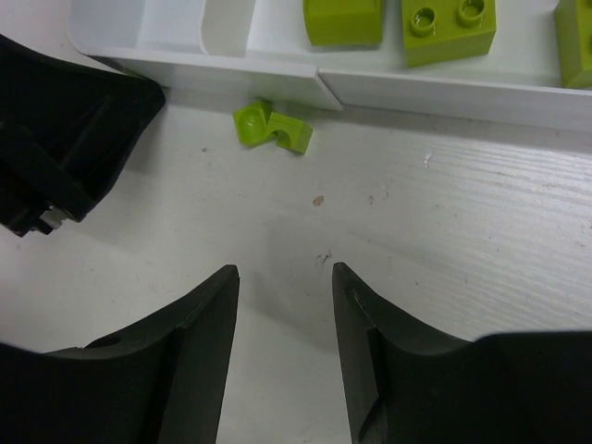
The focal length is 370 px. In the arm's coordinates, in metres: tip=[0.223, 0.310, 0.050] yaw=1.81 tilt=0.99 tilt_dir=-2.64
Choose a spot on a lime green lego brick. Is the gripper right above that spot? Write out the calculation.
Lime green lego brick: at (442, 30)
Going straight down, the gripper lands at: (307, 268)
Gap right in the image: about 0.064 m
Gap up in the image: about 0.088 m
Image right, in the arm's axes = (cos(yaw), sin(yaw)) = (cos(1.81), sin(1.81)) = (-0.237, 0.972)
Image up, in the arm's axes = (-sin(yaw), cos(yaw)) = (-0.972, -0.237)
Move = gap right * image right + gap up * image up = 0.064 * (-0.237, 0.972) + 0.088 * (-0.972, -0.237) = (-0.101, 0.041) m
Goal = tip + move = (0.223, 0.310) + (-0.101, 0.041) = (0.122, 0.351) m
Length of the move = sqrt((-0.101)^2 + 0.041^2) = 0.109 m
Lined up (within 0.02 m)? 0.109 >= 0.02, so no
